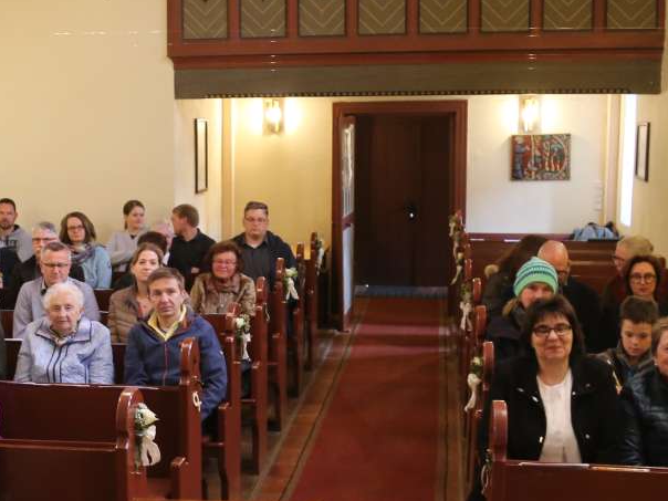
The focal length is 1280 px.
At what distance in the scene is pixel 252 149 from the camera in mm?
15234

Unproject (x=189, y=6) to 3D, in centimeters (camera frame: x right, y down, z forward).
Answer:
(-117, -197, 1040)

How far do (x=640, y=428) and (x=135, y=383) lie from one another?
7.46ft

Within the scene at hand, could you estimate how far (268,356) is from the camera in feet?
27.7

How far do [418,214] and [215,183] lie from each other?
345cm

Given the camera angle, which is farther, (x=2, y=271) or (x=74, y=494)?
(x=2, y=271)

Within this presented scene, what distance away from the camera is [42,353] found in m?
5.68

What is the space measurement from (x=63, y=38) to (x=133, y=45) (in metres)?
0.61

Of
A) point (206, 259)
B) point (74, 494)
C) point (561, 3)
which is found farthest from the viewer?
point (561, 3)

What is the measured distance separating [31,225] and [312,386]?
2.93 m

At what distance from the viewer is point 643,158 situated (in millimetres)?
11300

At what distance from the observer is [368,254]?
1579cm

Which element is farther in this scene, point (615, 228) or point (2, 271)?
point (615, 228)

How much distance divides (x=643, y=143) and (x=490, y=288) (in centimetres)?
431

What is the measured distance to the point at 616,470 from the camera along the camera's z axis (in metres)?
4.30

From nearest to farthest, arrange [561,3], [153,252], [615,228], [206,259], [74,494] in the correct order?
[74,494], [153,252], [206,259], [561,3], [615,228]

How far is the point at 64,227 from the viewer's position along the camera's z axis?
9.60 m

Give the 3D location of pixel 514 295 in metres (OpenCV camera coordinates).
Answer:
(0.95, 0.25, 7.06)

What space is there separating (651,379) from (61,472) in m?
2.16

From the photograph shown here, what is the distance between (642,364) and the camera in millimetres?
5119

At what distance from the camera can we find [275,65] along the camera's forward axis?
1037cm

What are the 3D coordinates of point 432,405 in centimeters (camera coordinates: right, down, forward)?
(68, 108, 911)
